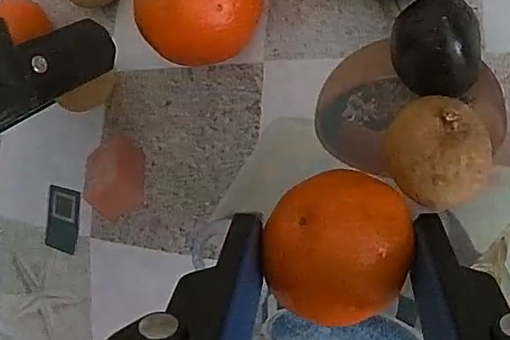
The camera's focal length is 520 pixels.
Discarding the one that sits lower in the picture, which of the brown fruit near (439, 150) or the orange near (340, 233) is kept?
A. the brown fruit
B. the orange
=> A
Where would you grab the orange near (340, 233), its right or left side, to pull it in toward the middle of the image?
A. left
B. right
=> A
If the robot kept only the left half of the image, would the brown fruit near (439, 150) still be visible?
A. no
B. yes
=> A
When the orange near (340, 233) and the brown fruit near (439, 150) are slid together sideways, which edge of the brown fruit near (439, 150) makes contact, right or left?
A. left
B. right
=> A
